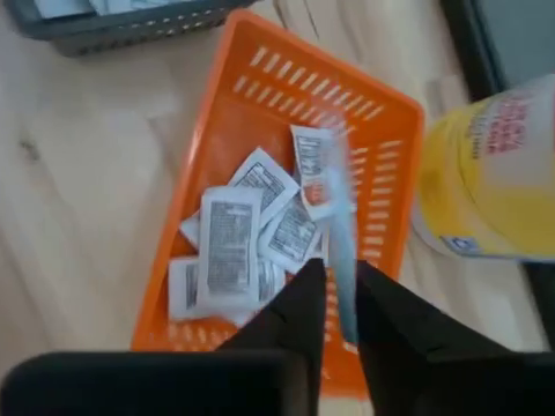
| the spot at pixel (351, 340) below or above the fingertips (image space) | below |
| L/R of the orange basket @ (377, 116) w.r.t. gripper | right |
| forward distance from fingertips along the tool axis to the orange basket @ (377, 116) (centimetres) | 10.1 |
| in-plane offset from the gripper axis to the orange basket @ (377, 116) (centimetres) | right by 2.8, then up by 3.3 |
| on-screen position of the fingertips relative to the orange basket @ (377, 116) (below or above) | below |
